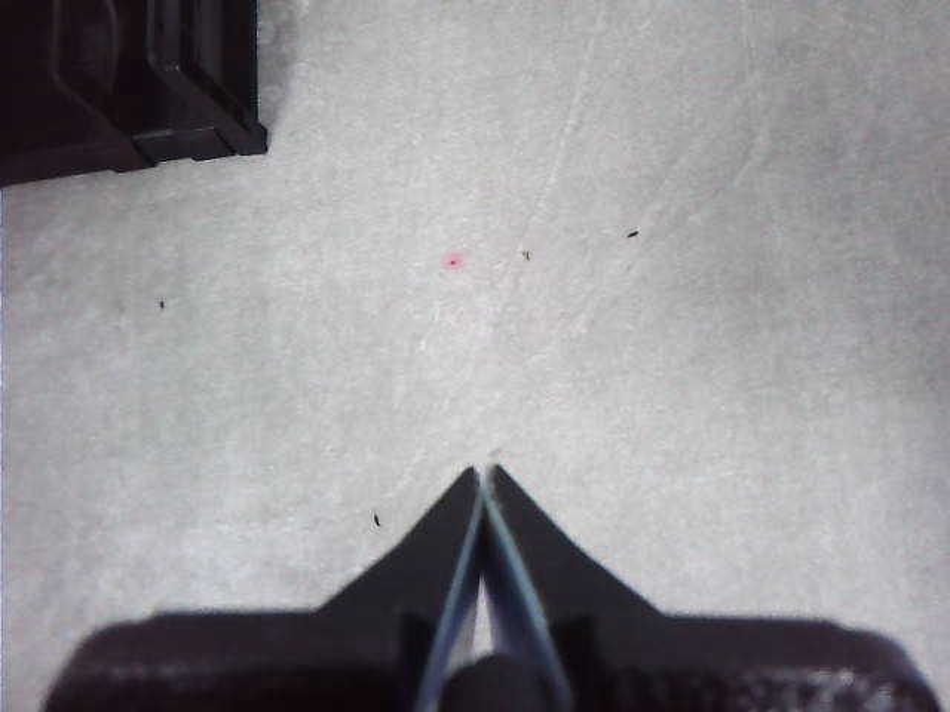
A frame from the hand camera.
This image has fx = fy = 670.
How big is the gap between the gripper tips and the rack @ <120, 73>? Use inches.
approx. 14.3 in
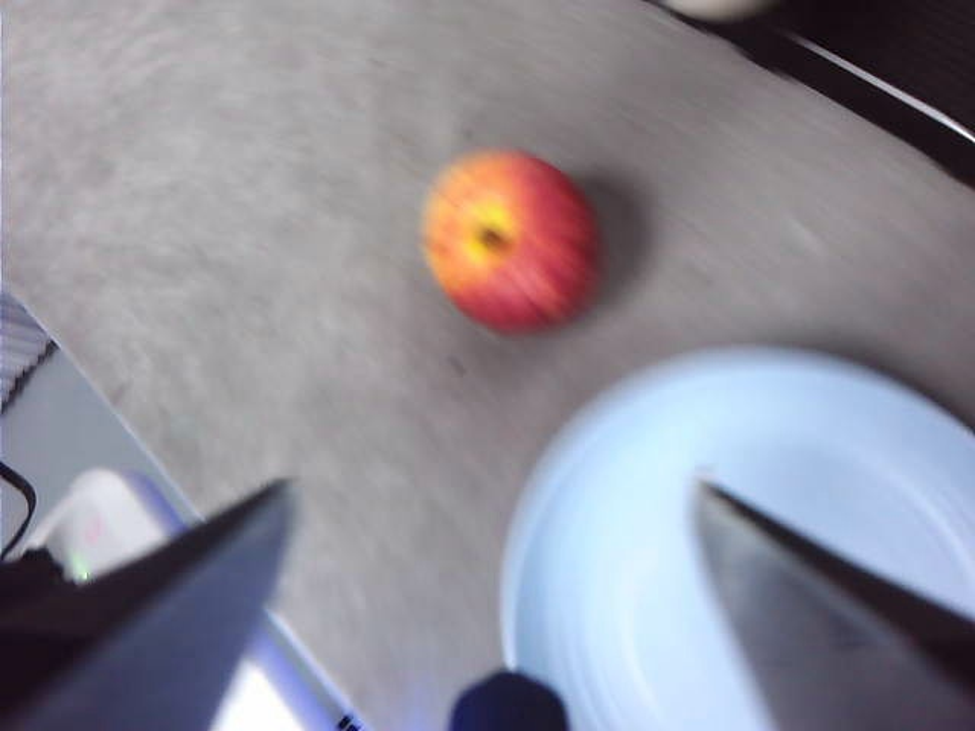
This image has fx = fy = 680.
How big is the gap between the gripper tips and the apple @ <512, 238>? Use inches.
approx. 6.6 in
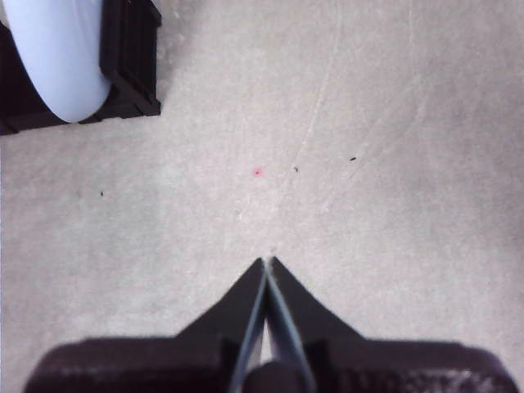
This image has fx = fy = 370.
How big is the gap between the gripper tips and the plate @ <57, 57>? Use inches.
approx. 9.0 in
